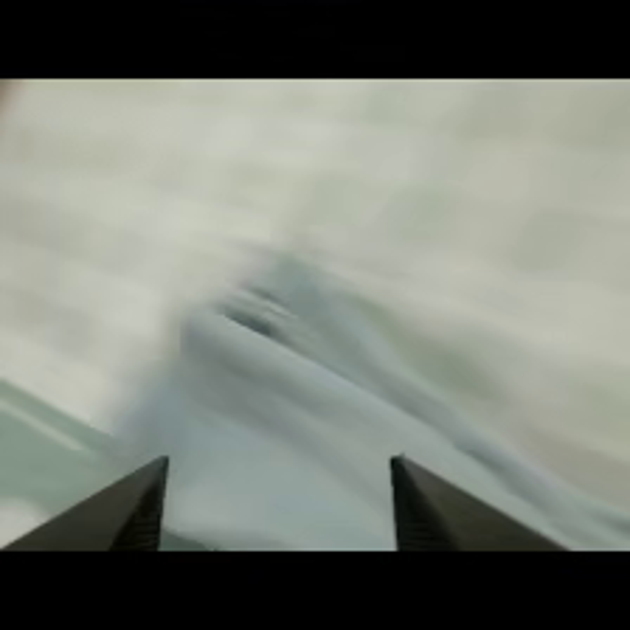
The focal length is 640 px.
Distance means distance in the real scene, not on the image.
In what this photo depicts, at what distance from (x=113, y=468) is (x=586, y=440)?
1.027 feet

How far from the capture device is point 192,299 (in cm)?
46.9

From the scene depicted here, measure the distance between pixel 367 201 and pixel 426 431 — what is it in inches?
6.06

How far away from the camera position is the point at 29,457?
0.509m

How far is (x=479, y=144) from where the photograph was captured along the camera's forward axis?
38.4 centimetres

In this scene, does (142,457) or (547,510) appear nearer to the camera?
(547,510)

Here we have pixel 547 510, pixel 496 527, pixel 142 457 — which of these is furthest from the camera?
pixel 142 457

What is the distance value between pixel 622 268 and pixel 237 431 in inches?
9.52

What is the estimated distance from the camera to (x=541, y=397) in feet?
1.098

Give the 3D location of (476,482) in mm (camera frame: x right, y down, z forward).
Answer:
(108, 70, 344)

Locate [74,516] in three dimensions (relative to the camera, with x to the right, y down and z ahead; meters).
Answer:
(-0.045, 0.038, 0.147)

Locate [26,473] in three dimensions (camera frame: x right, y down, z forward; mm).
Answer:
(-193, 96, 506)

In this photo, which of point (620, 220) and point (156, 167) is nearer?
point (620, 220)

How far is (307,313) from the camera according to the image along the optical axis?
41.7 cm

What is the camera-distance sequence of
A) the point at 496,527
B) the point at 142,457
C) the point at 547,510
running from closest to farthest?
the point at 496,527 < the point at 547,510 < the point at 142,457

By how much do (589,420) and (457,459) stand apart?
0.069 metres

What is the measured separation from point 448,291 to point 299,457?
0.133m

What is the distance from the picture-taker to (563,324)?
33.7cm

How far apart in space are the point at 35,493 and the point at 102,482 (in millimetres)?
66

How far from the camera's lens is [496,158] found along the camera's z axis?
376 mm

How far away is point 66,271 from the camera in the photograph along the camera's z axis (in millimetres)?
548

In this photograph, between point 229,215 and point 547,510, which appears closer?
point 547,510

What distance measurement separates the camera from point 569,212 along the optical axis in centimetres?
34.8
